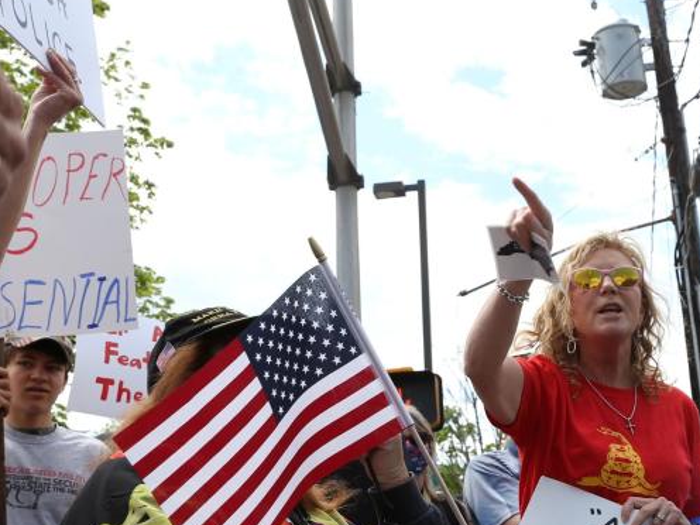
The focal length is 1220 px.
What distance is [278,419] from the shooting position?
8.00ft

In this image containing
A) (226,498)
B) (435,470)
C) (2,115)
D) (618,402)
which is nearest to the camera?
(2,115)

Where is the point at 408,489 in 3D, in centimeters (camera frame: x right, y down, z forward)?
(13, 49, 259)

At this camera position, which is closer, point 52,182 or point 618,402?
point 618,402

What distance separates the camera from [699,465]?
367 cm

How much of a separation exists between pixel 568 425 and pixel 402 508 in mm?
1081

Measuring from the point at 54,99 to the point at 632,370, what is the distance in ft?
6.57

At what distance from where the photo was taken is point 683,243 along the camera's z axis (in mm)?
14755

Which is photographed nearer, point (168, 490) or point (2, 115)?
point (2, 115)

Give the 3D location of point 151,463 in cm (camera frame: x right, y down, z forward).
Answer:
(-35, 36, 219)

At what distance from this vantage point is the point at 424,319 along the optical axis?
2129 cm

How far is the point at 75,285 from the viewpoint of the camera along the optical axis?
4.92m

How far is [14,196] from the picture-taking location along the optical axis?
2.24 metres

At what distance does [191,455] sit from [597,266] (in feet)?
6.36

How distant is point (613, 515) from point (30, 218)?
2855mm

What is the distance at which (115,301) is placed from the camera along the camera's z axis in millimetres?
4915

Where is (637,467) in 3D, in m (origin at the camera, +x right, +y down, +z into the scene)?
(0.82, 0.59, 3.42)

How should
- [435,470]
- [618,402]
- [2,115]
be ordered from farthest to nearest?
1. [618,402]
2. [435,470]
3. [2,115]

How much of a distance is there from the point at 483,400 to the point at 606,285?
0.58m

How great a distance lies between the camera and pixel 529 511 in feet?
10.5

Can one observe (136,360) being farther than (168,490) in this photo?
Yes

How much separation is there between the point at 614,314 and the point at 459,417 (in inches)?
579

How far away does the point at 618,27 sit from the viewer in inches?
620
